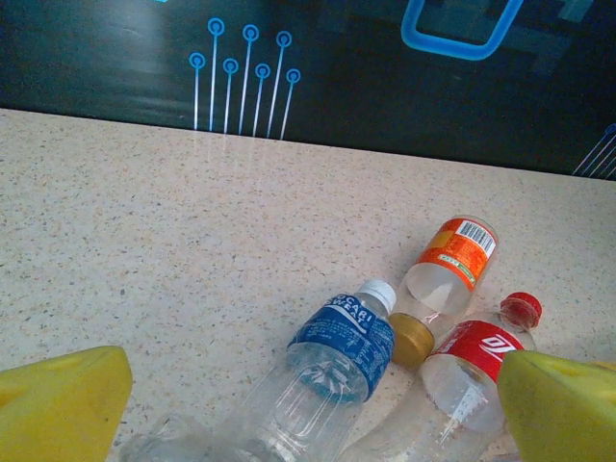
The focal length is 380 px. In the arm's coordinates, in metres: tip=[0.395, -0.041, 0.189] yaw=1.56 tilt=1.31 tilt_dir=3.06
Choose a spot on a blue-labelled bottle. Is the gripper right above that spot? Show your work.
Blue-labelled bottle: at (342, 338)
Spot straight below the gripper: below the image
Gap right in the image ≈ 0.045 m
Gap up in the image ≈ 0.081 m
Image right, in the arm's axes = (cos(yaw), sin(yaw)) = (cos(1.56), sin(1.56)) = (0.011, 1.000)
Image up, in the arm's axes = (-sin(yaw), cos(yaw)) = (-1.000, 0.011)
Move = gap right × image right + gap up × image up = 0.045 × (0.011, 1.000) + 0.081 × (-1.000, 0.011) = (-0.081, 0.046) m
Goal = tip + move = (0.395, -0.041) + (-0.081, 0.046) = (0.314, 0.005) m
Distance to move = √((-0.081)² + 0.046²) = 0.093 m
Lined up (within 0.02 m)? 0.093 ≥ 0.02, so no
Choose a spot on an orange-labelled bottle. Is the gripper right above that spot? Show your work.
Orange-labelled bottle: at (452, 255)
Spot straight below the gripper: below the image
Gap right in the image ≈ 0.147 m
Gap up in the image ≈ 0.175 m
Image right, in the arm's axes = (cos(yaw), sin(yaw)) = (cos(1.56), sin(1.56)) = (0.011, 1.000)
Image up, in the arm's axes = (-sin(yaw), cos(yaw)) = (-1.000, 0.011)
Move = gap right × image right + gap up × image up = 0.147 × (0.011, 1.000) + 0.175 × (-1.000, 0.011) = (-0.173, 0.149) m
Goal = tip + move = (0.395, -0.041) + (-0.173, 0.149) = (0.222, 0.108) m
Distance to move = √((-0.173)² + 0.149²) = 0.228 m
Lined up (within 0.02 m)? 0.228 ≥ 0.02, so no
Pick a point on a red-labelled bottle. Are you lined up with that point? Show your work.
Red-labelled bottle: at (477, 350)
Spot straight below the gripper: below the image
Gap right in the image ≈ 0.139 m
Gap up in the image ≈ 0.086 m
Image right, in the arm's axes = (cos(yaw), sin(yaw)) = (cos(1.56), sin(1.56)) = (0.011, 1.000)
Image up, in the arm's axes = (-sin(yaw), cos(yaw)) = (-1.000, 0.011)
Move = gap right × image right + gap up × image up = 0.139 × (0.011, 1.000) + 0.086 × (-1.000, 0.011) = (-0.084, 0.140) m
Goal = tip + move = (0.395, -0.041) + (-0.084, 0.140) = (0.311, 0.099) m
Distance to move = √((-0.084)² + 0.140²) = 0.163 m
Lined up (within 0.02 m)? 0.163 ≥ 0.02, so no
